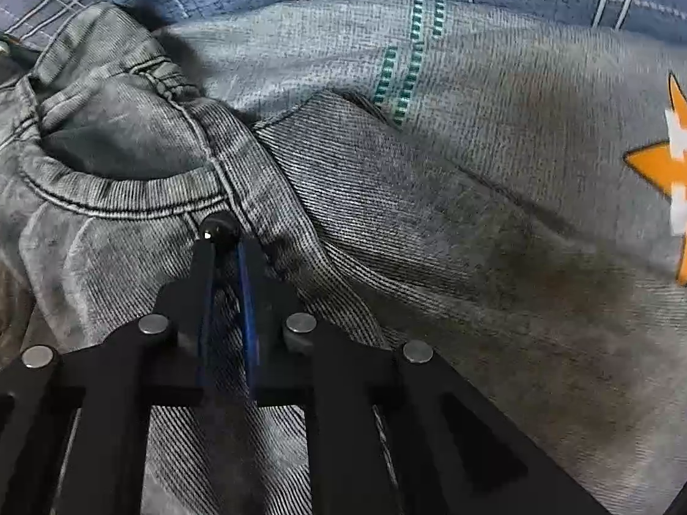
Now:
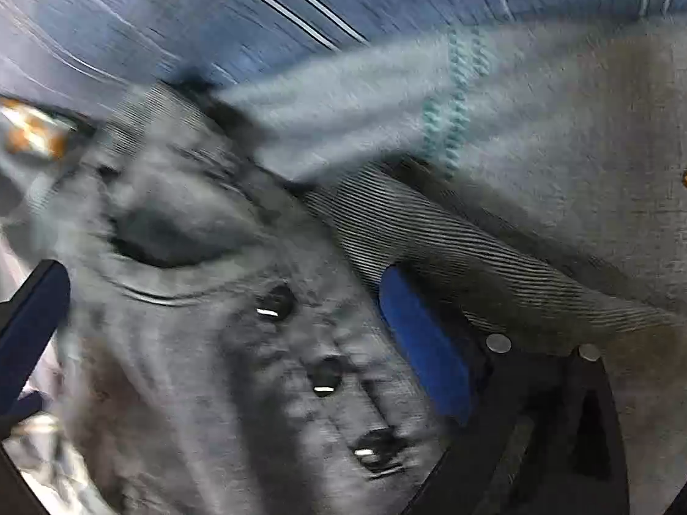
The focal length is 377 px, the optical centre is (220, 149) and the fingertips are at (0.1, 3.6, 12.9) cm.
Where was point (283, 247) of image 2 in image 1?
[228, 172]
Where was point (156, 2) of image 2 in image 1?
out of view
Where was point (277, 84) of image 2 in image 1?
[232, 21]
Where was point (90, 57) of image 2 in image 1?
out of view
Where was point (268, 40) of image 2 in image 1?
out of view
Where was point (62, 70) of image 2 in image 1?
out of view
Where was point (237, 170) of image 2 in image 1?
[185, 93]
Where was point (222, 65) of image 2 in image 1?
out of view
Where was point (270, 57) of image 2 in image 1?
out of view
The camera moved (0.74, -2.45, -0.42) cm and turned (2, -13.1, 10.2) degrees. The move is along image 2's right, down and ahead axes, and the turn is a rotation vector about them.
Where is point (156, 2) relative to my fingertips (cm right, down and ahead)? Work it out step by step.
Same point in image 1: out of view, so can't triangulate
Depth by eye ≈ 13.0 cm
Right of the camera ≈ -2.3 cm
Down from the camera ≈ -5.4 cm
Offset = (right, down, depth) - fingertips = (-2.3, -5.4, 13.0) - (0.1, 3.6, 12.9) = (-2.4, -9.0, 0.1) cm
Would closing now pinch that exact spot? no
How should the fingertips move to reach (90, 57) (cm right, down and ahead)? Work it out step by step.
Same point in image 1: out of view, so can't triangulate
Depth by eye ≈ 18.6 cm
Right of the camera ≈ -6.9 cm
Down from the camera ≈ -4.9 cm
Offset = (right, down, depth) - fingertips = (-6.9, -4.9, 18.6) - (0.1, 3.6, 12.9) = (-7.0, -8.5, 5.7) cm
Would closing now pinch that exact spot? no
